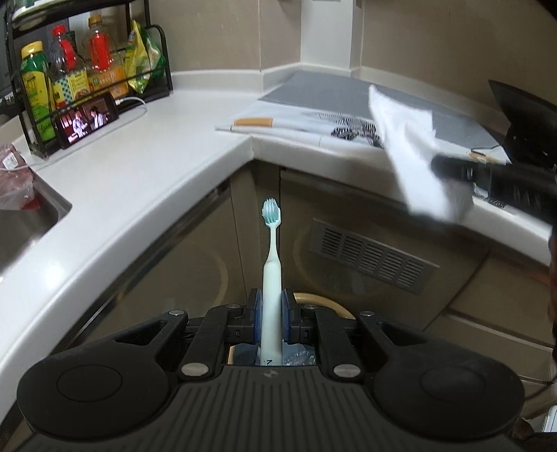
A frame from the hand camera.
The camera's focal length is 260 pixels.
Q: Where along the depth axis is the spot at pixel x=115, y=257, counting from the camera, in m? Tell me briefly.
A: From the viewpoint of this photo, the spot at pixel x=115, y=257 is 0.216 meters away.
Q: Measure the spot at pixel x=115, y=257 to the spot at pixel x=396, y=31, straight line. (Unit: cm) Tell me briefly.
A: The spot at pixel x=115, y=257 and the spot at pixel x=396, y=31 are 90.6 centimeters apart.
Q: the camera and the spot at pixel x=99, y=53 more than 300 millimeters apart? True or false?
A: true
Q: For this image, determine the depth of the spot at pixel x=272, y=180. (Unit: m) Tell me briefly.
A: The camera sees the spot at pixel x=272, y=180 at a depth of 0.413 meters.
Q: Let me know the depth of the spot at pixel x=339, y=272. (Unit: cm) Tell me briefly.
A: The spot at pixel x=339, y=272 is at a depth of 47.1 centimeters.
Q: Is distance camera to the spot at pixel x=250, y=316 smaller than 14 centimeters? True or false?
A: true
